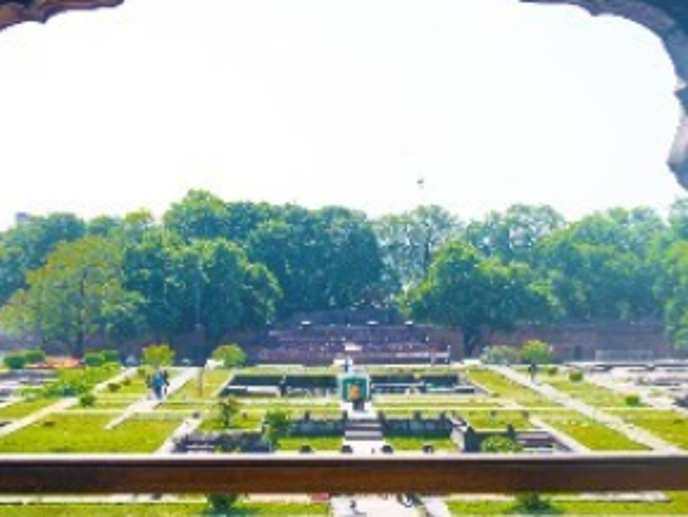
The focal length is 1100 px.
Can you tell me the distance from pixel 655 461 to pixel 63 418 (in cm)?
2261

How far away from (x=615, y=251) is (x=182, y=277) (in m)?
16.3

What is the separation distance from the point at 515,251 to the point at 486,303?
22.5 feet

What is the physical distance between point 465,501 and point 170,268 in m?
17.8

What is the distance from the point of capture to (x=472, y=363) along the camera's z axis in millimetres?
44867

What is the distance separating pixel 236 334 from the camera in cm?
4684

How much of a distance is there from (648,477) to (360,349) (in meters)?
43.7

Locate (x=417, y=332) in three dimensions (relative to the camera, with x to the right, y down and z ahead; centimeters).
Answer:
(326, 331, 4917)

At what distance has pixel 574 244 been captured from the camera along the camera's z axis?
44553 millimetres

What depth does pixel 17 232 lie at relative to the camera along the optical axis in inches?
1942

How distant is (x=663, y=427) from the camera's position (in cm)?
3146

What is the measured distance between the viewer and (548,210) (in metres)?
59.1

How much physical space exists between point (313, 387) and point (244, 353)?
11.0 feet

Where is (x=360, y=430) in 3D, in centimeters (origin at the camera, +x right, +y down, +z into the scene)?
(46, 488, 3121)

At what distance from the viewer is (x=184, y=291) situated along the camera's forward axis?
40523mm

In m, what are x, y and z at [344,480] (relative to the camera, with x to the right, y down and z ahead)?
(0.00, 0.91, 4.52)

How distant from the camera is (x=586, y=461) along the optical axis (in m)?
4.60

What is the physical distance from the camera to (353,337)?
164 ft
